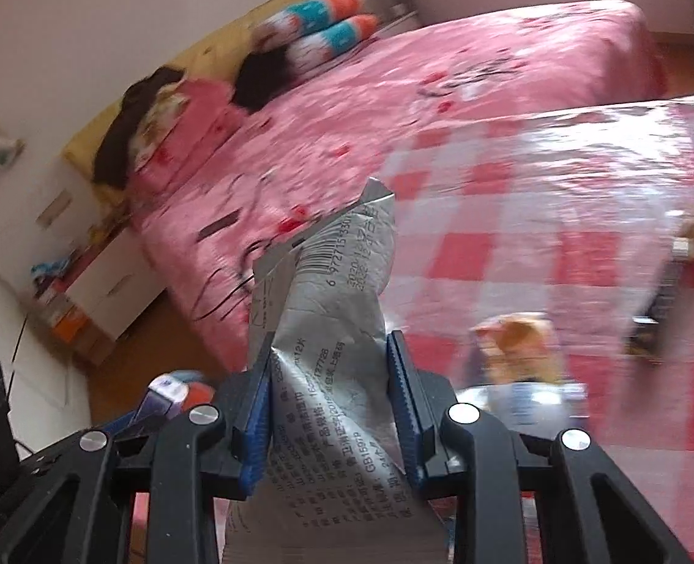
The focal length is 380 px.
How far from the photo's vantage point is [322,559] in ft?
0.307

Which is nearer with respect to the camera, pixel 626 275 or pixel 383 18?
pixel 626 275

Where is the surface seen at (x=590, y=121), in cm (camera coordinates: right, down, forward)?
(28.9, -18.1, 34.7)

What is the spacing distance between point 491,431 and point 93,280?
6.649 ft

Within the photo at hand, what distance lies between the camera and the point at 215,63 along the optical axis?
6.354ft

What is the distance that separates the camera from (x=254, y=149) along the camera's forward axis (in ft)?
4.387

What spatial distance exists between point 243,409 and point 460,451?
4.9 cm

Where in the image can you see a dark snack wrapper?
(667,297)

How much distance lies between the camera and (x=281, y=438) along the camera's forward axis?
0.324ft

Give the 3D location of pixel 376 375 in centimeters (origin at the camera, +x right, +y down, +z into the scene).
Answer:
(0.9, 2.9, 11.4)

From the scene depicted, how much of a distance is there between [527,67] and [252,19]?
2045 mm

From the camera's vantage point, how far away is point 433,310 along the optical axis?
29.7 centimetres

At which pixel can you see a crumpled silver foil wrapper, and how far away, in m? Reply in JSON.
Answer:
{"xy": [330, 334], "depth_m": 0.116}

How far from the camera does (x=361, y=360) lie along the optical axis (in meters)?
0.115

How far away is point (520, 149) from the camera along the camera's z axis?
1.243ft

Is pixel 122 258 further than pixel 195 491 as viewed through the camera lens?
Yes

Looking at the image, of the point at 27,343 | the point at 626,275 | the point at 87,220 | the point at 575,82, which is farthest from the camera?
the point at 87,220

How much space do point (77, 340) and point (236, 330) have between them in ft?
5.728

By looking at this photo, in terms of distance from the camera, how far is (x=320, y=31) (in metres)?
1.811
